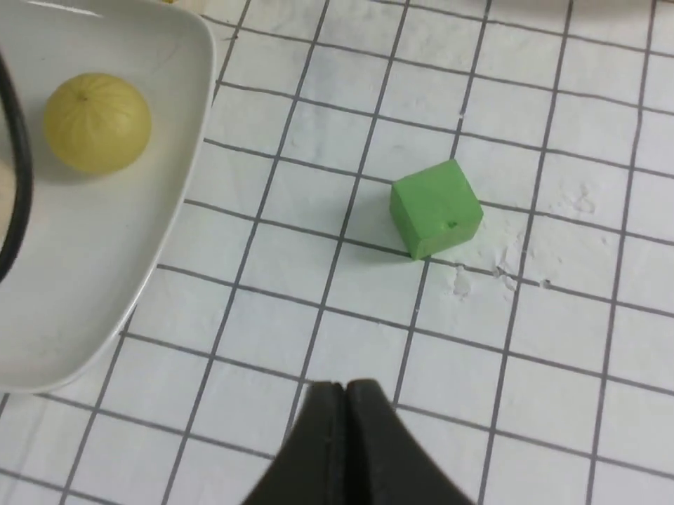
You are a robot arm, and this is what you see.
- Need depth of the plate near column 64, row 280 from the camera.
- 33.5 cm
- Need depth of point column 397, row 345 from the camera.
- 32.6 cm
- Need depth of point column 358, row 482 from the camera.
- 7.6 cm
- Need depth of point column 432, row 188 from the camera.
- 31.6 cm
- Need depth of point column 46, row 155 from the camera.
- 36.2 cm
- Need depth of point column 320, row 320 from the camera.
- 33.1 cm
